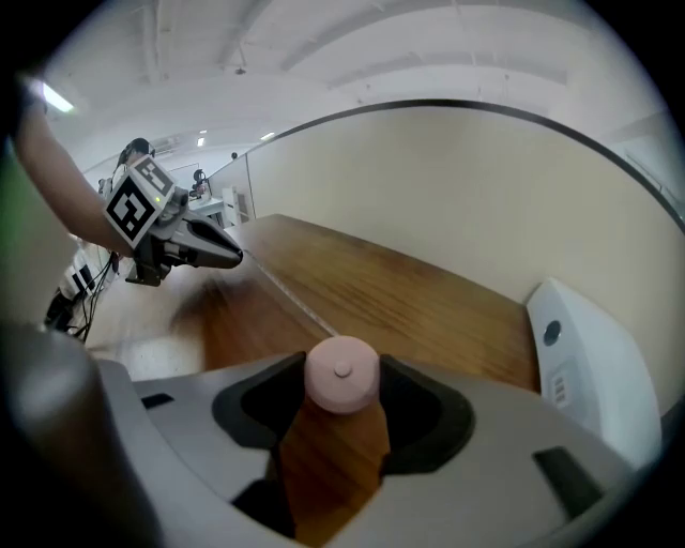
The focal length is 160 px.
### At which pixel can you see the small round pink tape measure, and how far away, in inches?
343,375, 3.5 in

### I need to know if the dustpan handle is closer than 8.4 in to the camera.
No dustpan handle in this image.

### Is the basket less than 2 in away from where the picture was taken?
No basket visible.

